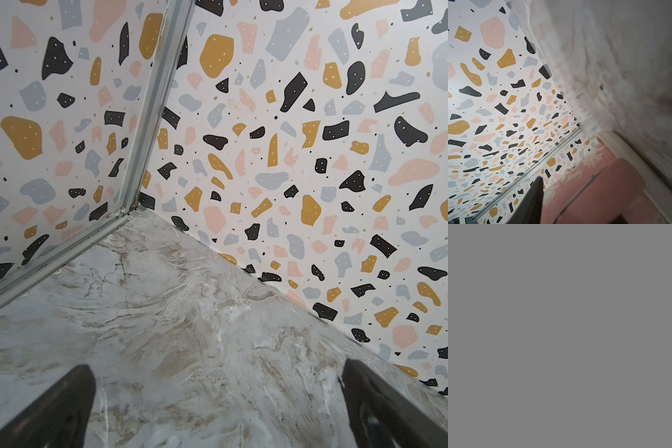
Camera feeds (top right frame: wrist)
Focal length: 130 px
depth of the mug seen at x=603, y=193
about 0.072 metres
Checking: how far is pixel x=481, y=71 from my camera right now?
about 0.335 metres
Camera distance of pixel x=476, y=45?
about 0.293 metres
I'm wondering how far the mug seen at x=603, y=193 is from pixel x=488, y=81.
about 0.386 metres
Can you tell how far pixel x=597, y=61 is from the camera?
about 0.062 metres
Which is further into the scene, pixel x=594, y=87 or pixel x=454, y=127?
pixel x=454, y=127
